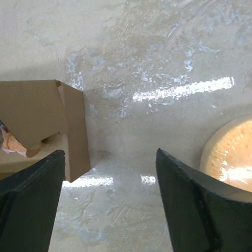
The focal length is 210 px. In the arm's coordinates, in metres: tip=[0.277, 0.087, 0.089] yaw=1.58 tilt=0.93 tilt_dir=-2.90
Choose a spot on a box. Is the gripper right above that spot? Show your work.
Box: pixel (23, 115)
Where the gripper would land: (131, 146)
Gap right in the image ≈ -0.049 m
Gap up in the image ≈ 0.026 m
Image right, in the arm's axes = (cos(yaw), sin(yaw)) = (cos(1.58), sin(1.58)) = (-0.009, 1.000)
Image up, in the arm's axes = (-sin(yaw), cos(yaw)) = (-1.000, -0.009)
Move = gap right × image right + gap up × image up = -0.049 × (-0.009, 1.000) + 0.026 × (-1.000, -0.009) = (-0.026, -0.049) m
New position = tip + move = (0.277, 0.087) + (-0.026, -0.049) = (0.251, 0.038) m
Length of the move = √((-0.026)² + (-0.049)²) = 0.055 m
Lined up (within 0.02 m)? 0.055 ≥ 0.02, so no
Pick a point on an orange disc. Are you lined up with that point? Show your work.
Orange disc: pixel (243, 158)
Where the gripper would land: (131, 146)
Gap right in the image ≈ 0.097 m
Gap up in the image ≈ -0.005 m
Image right, in the arm's axes = (cos(yaw), sin(yaw)) = (cos(1.58), sin(1.58)) = (-0.009, 1.000)
Image up, in the arm's axes = (-sin(yaw), cos(yaw)) = (-1.000, -0.009)
Move = gap right × image right + gap up × image up = 0.097 × (-0.009, 1.000) + (-0.005) × (-1.000, -0.009) = (0.004, 0.097) m
New position = tip + move = (0.277, 0.087) + (0.004, 0.097) = (0.281, 0.184) m
Length of the move = √(0.004² + 0.097²) = 0.097 m
Lined up (within 0.02 m)? 0.097 ≥ 0.02, so no
